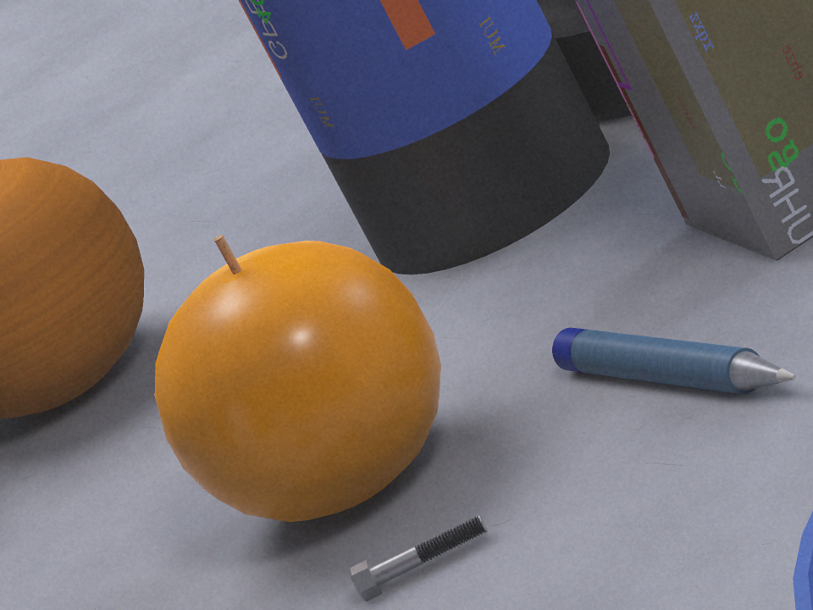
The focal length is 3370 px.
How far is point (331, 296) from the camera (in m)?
0.82
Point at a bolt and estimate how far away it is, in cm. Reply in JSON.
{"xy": [412, 557], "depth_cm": 80.2}
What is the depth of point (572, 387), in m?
0.85
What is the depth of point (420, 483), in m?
0.85
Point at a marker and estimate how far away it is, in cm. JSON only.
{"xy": [666, 361], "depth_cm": 82.0}
